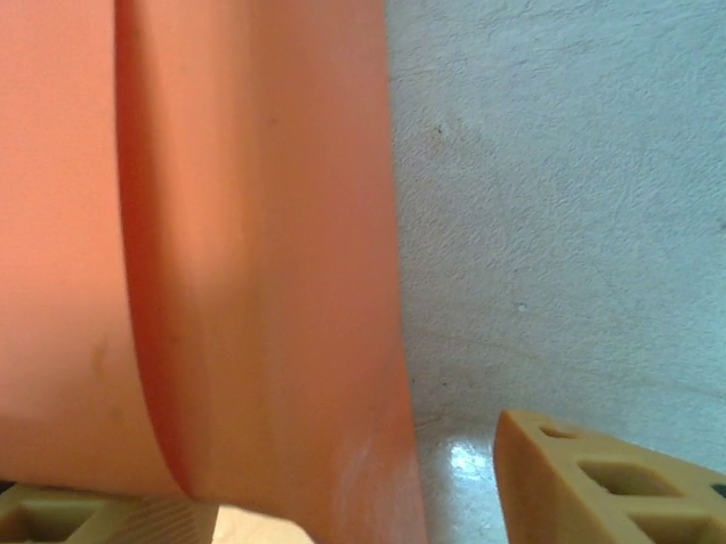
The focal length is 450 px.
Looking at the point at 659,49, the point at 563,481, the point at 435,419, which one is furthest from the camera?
the point at 435,419

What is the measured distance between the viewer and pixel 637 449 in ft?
0.241

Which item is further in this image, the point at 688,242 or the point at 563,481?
the point at 688,242

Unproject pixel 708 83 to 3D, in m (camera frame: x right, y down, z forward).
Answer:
(0.067, -0.037, 0.087)

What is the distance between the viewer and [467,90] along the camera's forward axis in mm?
98

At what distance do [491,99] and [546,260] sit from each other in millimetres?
37

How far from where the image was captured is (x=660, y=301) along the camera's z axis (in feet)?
0.308

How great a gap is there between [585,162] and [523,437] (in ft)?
0.188

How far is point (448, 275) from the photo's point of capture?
104mm

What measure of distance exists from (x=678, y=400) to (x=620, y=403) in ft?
0.037

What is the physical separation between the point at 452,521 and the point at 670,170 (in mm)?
95

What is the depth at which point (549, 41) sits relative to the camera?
0.093m

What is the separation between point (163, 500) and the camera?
0.216 feet

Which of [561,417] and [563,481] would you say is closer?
[563,481]

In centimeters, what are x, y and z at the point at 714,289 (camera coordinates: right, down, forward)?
(7.1, 0.3, 9.1)

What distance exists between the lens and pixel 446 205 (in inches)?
4.03

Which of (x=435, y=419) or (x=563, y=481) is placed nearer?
(x=563, y=481)

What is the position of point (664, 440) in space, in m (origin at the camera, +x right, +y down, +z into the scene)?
(0.065, 0.037, 0.097)

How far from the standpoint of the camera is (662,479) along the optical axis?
0.066 meters

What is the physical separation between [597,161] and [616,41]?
0.078 feet

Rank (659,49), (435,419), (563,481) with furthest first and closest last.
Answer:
(435,419)
(659,49)
(563,481)

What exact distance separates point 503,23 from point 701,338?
78 millimetres

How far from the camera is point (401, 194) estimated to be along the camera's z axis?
0.343ft
